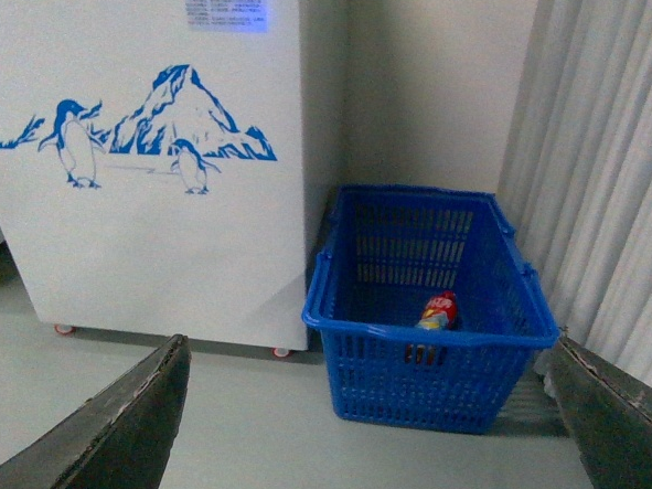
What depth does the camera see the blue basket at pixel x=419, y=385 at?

67.6 cm

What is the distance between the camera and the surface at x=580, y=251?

68.5 cm

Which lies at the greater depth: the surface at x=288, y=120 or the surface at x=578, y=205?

The surface at x=578, y=205

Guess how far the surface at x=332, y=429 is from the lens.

74.1 cm

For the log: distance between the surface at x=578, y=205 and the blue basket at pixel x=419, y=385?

39.7 cm

